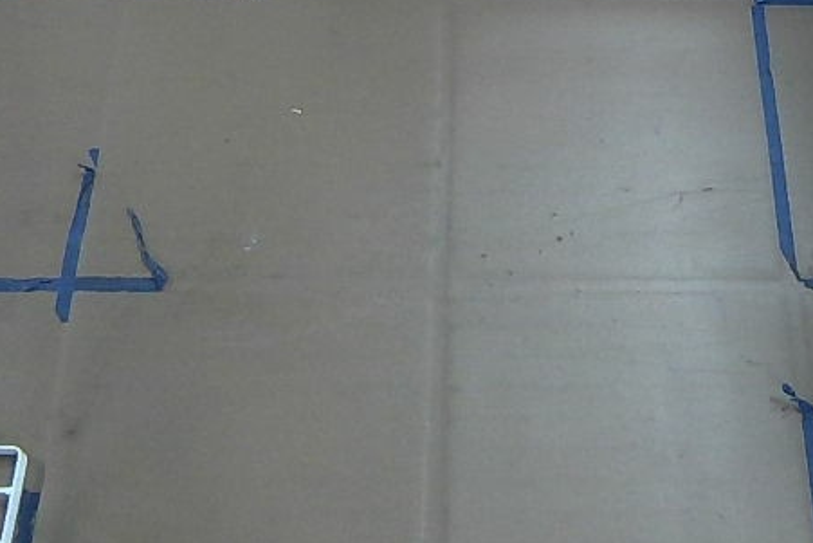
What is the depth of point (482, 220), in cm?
87.6
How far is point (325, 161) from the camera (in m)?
0.90
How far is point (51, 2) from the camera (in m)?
0.95
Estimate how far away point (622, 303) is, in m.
0.85
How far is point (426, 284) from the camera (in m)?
0.85
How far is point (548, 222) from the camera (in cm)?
88.0
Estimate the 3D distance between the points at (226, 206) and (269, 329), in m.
0.10
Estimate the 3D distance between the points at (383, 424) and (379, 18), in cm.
30.9
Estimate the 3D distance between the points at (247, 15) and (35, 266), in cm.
23.8
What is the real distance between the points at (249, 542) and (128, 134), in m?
0.30
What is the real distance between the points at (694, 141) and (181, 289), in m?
0.38
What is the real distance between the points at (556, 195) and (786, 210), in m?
0.17
